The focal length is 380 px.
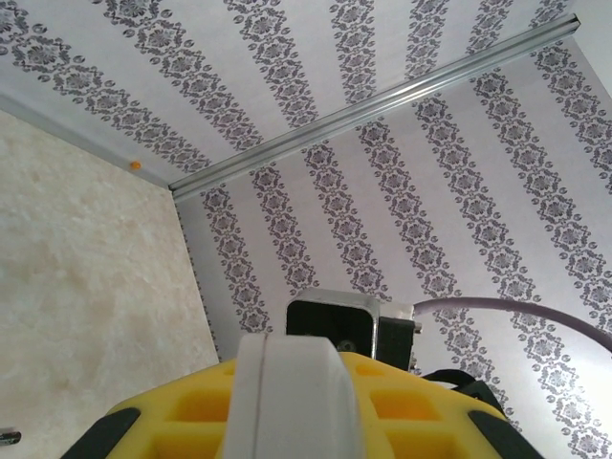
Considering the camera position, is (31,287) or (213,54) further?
(213,54)

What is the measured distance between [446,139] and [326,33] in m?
0.366

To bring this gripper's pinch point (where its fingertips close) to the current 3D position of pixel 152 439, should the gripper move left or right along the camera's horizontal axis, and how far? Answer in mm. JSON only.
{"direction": "left", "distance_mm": 23}

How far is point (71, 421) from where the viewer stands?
394 mm

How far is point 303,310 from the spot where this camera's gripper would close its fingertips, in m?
0.087

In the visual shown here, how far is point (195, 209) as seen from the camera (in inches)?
36.07

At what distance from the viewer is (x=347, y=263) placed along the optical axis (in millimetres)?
819

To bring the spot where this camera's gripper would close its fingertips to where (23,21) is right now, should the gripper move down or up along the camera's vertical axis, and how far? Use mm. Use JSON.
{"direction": "up", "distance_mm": 271}

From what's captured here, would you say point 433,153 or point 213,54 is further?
point 433,153

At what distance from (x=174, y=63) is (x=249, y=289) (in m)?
0.489

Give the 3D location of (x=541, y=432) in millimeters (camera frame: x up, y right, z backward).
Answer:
(-377, 457, -702)

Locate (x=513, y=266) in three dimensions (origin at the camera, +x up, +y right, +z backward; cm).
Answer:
(-6.7, 42.9, -75.0)

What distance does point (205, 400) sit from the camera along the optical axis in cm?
7.1

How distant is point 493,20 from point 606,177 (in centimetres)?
38.2

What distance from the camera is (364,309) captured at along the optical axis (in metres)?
0.172

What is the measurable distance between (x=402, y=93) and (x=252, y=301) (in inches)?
22.53

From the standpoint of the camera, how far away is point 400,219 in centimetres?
81.1

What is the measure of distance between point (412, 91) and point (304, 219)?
0.373 metres

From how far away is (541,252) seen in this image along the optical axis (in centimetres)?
74.3

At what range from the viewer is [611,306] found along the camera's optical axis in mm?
704

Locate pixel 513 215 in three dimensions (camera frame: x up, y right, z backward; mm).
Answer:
(35, 439, -765)

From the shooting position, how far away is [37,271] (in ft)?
1.398

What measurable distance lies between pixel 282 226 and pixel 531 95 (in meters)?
0.605

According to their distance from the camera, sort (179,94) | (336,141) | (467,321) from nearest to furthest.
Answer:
1. (179,94)
2. (467,321)
3. (336,141)

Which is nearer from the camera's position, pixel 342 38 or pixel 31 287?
pixel 31 287

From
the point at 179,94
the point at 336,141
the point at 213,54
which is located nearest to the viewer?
the point at 213,54

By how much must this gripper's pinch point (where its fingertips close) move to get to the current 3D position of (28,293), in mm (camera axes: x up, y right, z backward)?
(-31, -295, -309)
